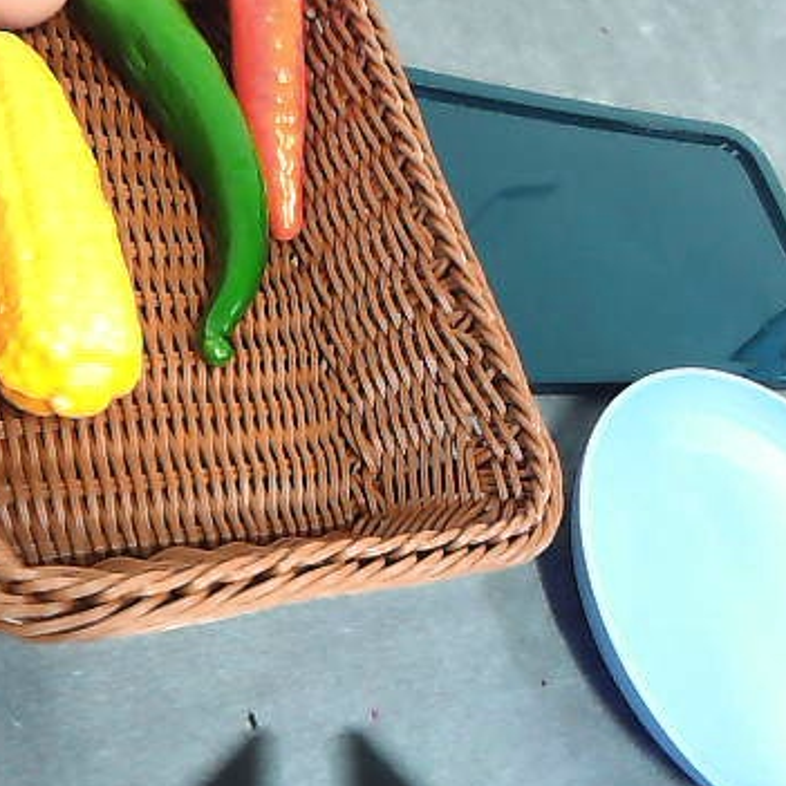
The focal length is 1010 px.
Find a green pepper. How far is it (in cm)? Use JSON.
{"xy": [182, 108], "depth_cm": 35.4}
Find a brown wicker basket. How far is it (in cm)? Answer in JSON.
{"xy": [249, 581], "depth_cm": 26.3}
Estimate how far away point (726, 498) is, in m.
0.45
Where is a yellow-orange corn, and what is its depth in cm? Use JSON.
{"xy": [34, 222], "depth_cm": 27.6}
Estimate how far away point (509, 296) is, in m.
0.44
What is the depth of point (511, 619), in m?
0.37
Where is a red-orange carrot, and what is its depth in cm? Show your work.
Location: (272, 88)
Endpoints: (243, 107), (308, 106)
Span in the image = sqrt((308 - 243)^2 + (107 - 106)^2) = 65 px
Real span ≈ 2.5 cm
Distance from the camera = focal length * real span / span in the image = 1010 * 2.5 / 65 = 38.8 cm
